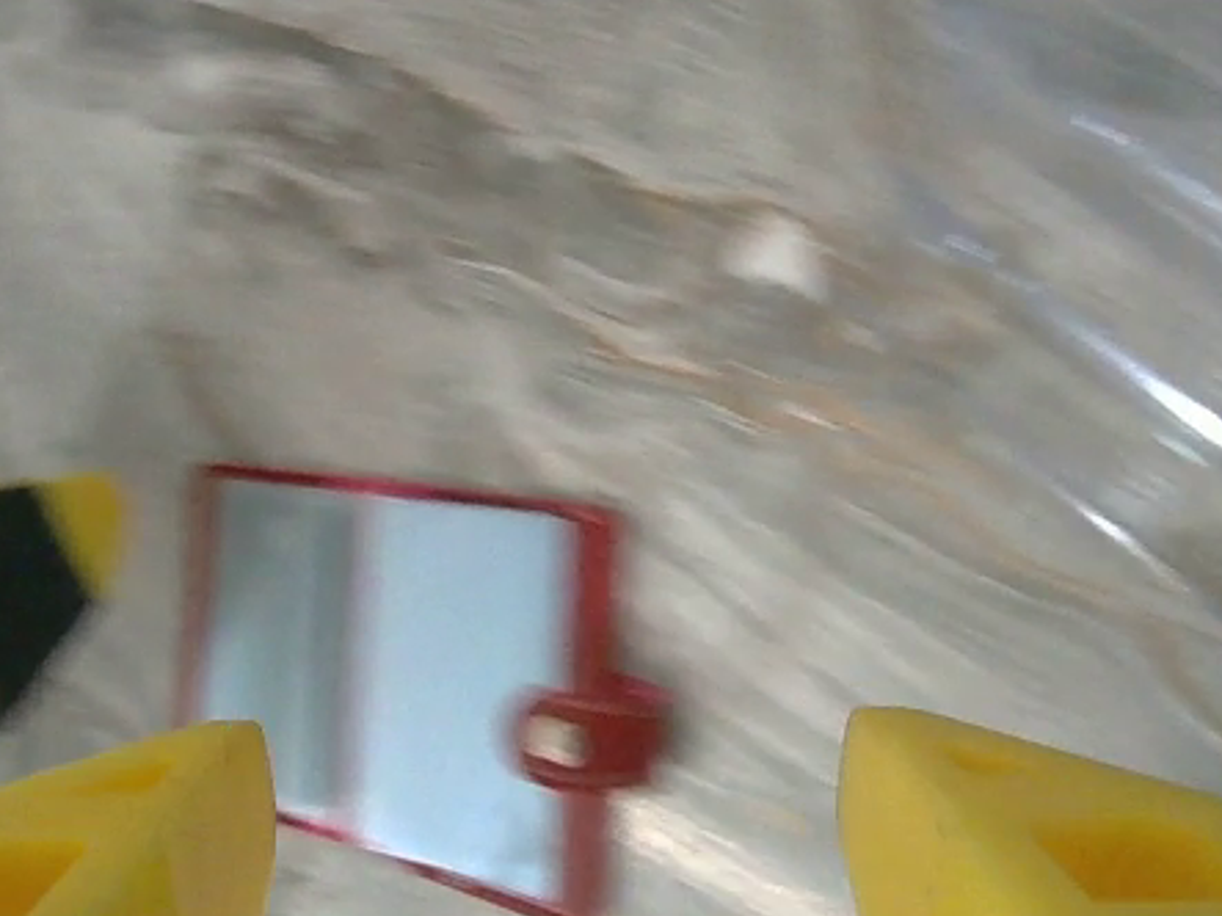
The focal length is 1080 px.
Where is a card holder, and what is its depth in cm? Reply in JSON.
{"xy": [404, 674], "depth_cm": 30.3}
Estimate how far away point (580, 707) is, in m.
0.248
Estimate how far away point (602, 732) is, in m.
0.245
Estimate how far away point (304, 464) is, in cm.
33.3
